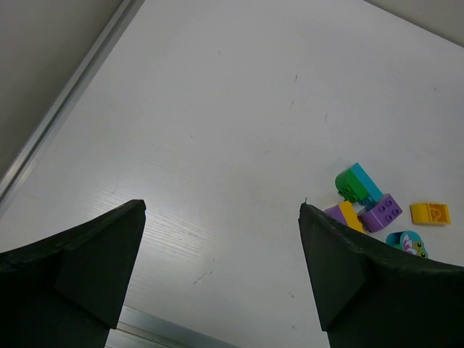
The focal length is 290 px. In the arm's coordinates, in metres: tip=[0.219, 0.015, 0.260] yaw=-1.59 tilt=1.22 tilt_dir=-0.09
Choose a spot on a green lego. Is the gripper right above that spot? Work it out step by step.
Green lego: at (350, 188)
Going straight down, the gripper lands at: (189, 248)
Gap right in the image ≈ 0.231 m
Gap up in the image ≈ 0.090 m
Image right, in the arm's axes = (cos(yaw), sin(yaw)) = (cos(-1.59), sin(-1.59)) = (-0.019, -1.000)
Image up, in the arm's axes = (-sin(yaw), cos(yaw)) = (1.000, -0.019)
Move = gap right × image right + gap up × image up = 0.231 × (-0.019, -1.000) + 0.090 × (1.000, -0.019) = (0.086, -0.233) m
New position = tip + move = (0.219, 0.015) + (0.086, -0.233) = (0.305, -0.218) m
Length of the move = √(0.086² + (-0.233)²) = 0.248 m
Lined up (within 0.02 m)? 0.248 ≥ 0.02, so no
